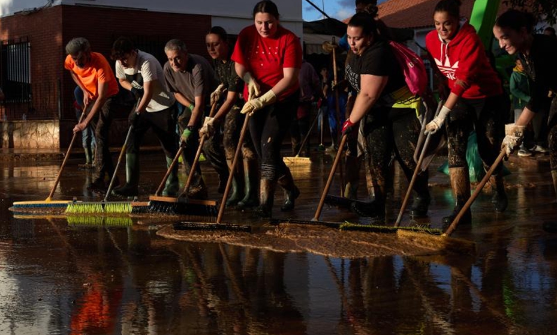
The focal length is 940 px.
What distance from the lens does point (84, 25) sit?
2239 centimetres

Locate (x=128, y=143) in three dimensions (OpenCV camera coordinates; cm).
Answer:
(-154, -25, 953)

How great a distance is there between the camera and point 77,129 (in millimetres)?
9303

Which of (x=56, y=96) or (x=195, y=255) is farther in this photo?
(x=56, y=96)

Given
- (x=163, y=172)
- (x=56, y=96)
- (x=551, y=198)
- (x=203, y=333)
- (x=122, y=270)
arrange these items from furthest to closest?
(x=56, y=96) → (x=163, y=172) → (x=551, y=198) → (x=122, y=270) → (x=203, y=333)

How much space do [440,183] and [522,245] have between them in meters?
4.60

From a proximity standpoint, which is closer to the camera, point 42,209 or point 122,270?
point 122,270

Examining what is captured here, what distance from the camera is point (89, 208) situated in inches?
328

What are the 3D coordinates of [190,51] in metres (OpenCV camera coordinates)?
(-2.29, -3.02, 24.26)

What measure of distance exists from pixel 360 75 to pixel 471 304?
3.14m

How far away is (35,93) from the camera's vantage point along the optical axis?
2321 cm

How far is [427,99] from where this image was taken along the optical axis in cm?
756

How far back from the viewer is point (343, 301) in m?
4.78

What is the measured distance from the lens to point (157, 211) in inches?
314

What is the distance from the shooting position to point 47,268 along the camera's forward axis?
19.2 ft

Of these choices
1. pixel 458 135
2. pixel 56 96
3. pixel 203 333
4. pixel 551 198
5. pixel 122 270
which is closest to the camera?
pixel 203 333

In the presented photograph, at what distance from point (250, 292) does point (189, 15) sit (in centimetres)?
1995

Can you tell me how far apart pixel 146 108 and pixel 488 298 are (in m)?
5.50

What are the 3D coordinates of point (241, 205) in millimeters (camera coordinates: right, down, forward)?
(-352, 360, 8862)

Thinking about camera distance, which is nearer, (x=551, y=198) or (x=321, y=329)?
(x=321, y=329)

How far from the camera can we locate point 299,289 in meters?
5.09

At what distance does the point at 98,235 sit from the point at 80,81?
348 cm

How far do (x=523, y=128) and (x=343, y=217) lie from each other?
1.91 metres
